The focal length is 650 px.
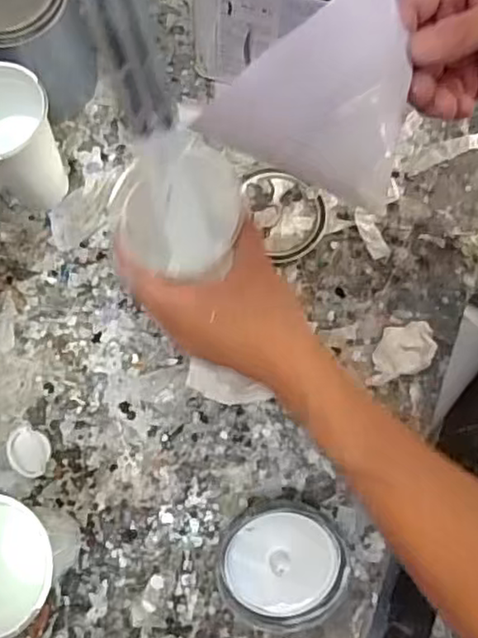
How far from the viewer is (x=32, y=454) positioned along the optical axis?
1.792 ft

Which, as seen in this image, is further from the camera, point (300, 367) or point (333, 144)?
point (300, 367)

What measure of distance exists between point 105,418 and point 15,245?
0.19 metres

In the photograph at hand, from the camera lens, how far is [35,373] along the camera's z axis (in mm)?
576

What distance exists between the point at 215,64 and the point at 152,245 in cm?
26.6

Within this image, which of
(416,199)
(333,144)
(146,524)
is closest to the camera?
(333,144)

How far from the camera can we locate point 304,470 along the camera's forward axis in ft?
1.85

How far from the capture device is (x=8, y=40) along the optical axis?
20.54 inches

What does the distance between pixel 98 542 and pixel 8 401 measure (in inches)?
5.82

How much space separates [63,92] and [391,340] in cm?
39.6

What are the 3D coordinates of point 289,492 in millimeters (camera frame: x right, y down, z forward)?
(42, 148, 559)

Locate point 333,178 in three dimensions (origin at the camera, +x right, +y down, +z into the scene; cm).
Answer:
(4.5, -6.7, 31.5)

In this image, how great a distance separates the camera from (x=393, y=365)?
0.57 metres

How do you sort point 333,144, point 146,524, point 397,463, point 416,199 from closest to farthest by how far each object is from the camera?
point 333,144 → point 397,463 → point 146,524 → point 416,199

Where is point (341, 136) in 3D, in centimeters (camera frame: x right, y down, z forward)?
(4.7, -8.4, 30.2)

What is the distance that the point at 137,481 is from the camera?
1.834 feet

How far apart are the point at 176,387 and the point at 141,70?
289mm

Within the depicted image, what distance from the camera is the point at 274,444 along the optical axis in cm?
56.6

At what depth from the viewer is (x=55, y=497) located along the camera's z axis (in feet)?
1.82

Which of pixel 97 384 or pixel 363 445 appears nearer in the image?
pixel 363 445

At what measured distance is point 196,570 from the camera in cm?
54.2

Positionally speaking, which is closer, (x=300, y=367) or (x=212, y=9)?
(x=300, y=367)

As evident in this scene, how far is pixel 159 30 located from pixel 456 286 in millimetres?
395
